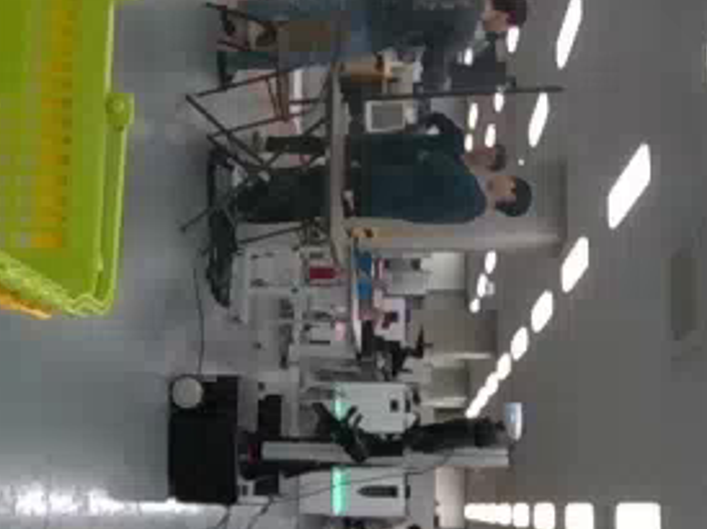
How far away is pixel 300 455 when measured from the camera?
15.467 ft

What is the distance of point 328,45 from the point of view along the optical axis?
216.29 inches

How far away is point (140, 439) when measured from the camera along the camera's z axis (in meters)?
4.076

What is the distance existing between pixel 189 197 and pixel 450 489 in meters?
4.483

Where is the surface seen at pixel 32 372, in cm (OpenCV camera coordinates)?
(-94.8, 32.1, 291.5)

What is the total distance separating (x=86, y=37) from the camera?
633 millimetres

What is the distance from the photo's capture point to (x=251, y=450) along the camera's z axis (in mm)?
4760

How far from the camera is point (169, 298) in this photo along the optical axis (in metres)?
4.632

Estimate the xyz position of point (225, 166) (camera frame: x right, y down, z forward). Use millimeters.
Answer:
(-727, -545, 5727)

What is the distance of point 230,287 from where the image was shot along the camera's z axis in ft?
19.386

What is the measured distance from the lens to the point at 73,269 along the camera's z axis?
0.600m

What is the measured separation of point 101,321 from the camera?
3634 mm

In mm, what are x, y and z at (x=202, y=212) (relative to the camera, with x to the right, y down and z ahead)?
(-790, -262, 5263)
